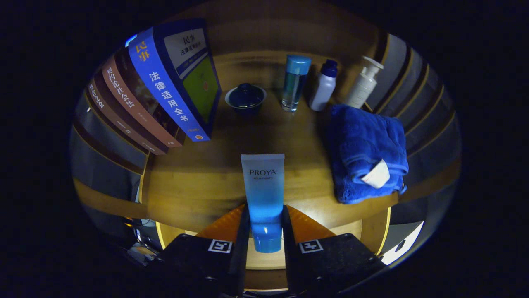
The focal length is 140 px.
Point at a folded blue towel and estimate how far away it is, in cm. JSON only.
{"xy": [365, 151], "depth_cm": 15.9}
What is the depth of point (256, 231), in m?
0.126
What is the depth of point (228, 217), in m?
0.113
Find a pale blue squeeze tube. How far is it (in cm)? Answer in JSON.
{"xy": [263, 194], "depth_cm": 12.1}
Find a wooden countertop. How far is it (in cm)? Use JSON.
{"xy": [198, 186], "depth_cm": 21.2}
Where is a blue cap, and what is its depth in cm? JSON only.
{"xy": [330, 69], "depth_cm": 16.8}
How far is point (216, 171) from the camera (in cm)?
22.5
